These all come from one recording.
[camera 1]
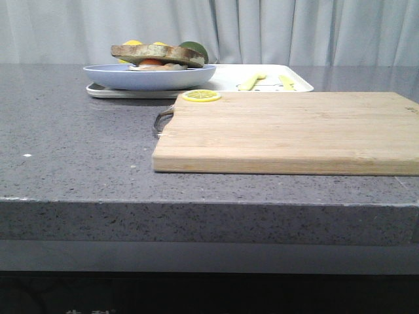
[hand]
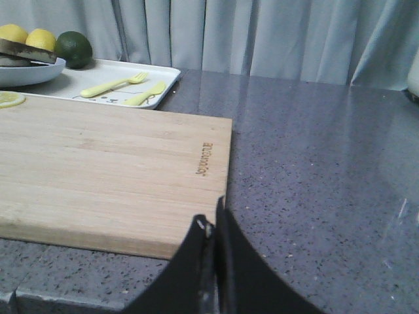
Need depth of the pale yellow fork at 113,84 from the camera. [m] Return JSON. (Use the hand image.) {"value_m": 0.534}
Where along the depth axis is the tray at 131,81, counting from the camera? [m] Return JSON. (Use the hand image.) {"value_m": 0.576}
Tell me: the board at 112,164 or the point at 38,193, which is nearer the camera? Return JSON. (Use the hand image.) {"value": "point at 38,193"}
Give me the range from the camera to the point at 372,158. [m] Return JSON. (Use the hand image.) {"value_m": 0.392}
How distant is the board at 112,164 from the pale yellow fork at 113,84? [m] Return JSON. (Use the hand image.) {"value_m": 0.283}
